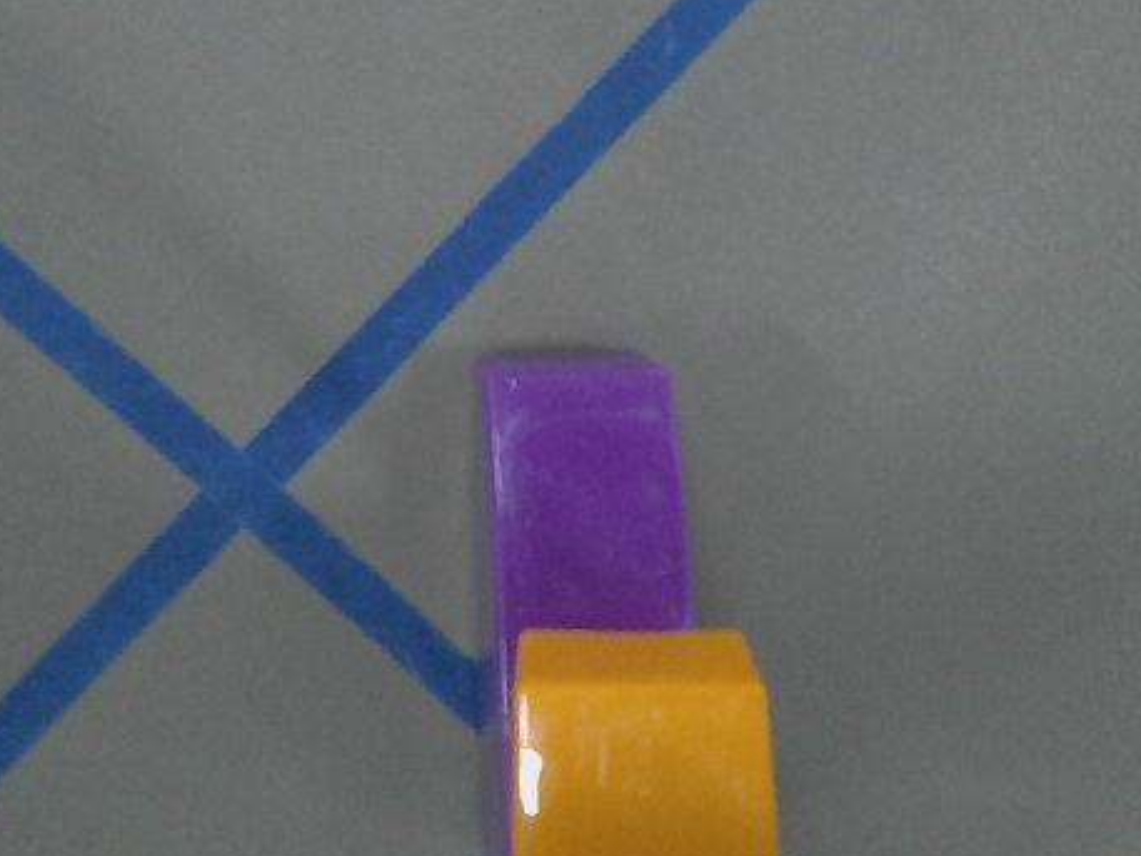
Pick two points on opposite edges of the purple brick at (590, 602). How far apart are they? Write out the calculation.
Physical size ≈ 3.1 cm
Edges: (496, 605), (693, 600)
Size in the image = √((693 − 496)² + (605 − 600)²) = 197 px
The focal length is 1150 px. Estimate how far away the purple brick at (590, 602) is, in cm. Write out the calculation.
Distance from the camera = focal length × physical size / size in the image = 1150 × 3.1 / 197 = 18.1 cm
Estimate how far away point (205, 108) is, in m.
0.197
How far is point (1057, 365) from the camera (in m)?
0.211
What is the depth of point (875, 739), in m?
0.217
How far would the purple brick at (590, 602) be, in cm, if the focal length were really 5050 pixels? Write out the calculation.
Distance from the camera = focal length × physical size / size in the image = 5050 × 3.1 / 197 = 79.5 cm
